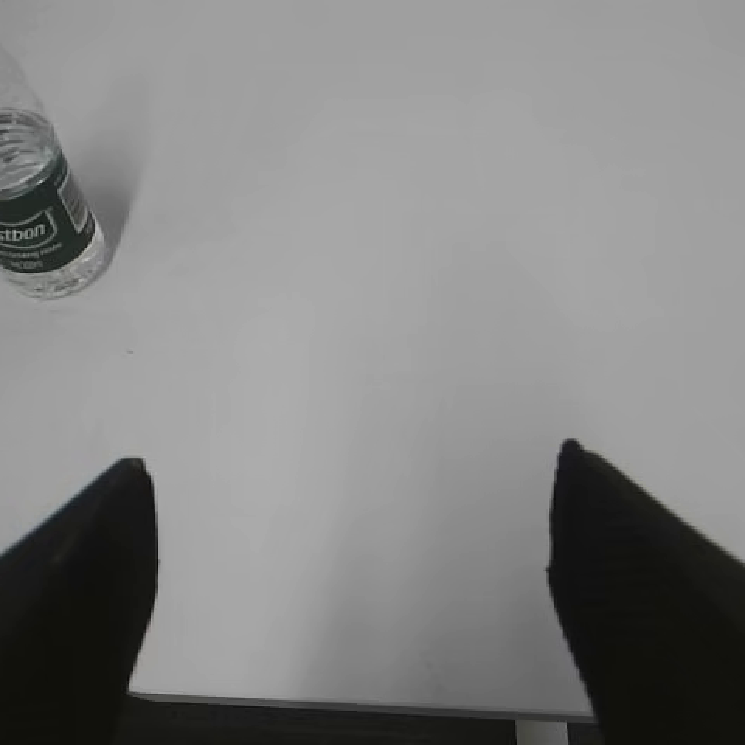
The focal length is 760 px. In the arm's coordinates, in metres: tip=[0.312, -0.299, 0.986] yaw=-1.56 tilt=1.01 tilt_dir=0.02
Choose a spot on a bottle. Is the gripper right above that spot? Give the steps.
Bottle: pixel (17, 193)
Going straight down, the gripper lands at: (361, 709)
Error right in the image ≈ -0.156 m
Error up in the image ≈ 0.216 m
Image right, in the arm's axes = (cos(yaw), sin(yaw)) = (cos(-1.56), sin(-1.56)) = (0.011, -1.000)
Image up, in the arm's axes = (-sin(yaw), cos(yaw)) = (1.000, 0.011)
Move = error right × image right + error up × image up = -0.156 × (0.011, -1.000) + 0.216 × (1.000, 0.011) = (0.214, 0.158) m
Goal = tip + move = (0.312, -0.299) + (0.214, 0.158) = (0.526, -0.141) m
Length of the move = √(0.214² + 0.158²) = 0.266 m
Lined up (within 0.02 m)? 0.266 ≥ 0.02, so no
